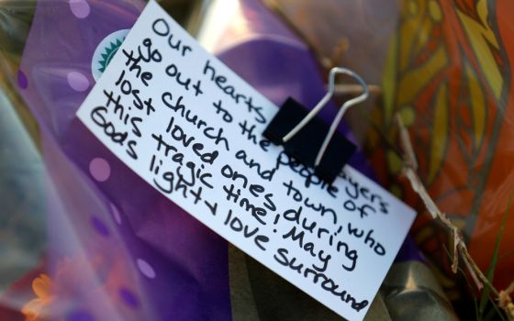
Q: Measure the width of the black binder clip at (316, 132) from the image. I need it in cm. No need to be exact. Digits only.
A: 2
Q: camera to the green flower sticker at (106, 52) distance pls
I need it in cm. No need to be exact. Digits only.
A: 21
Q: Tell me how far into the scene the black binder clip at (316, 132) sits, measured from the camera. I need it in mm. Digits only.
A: 231
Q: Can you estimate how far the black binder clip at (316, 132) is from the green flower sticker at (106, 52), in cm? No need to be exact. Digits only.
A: 6
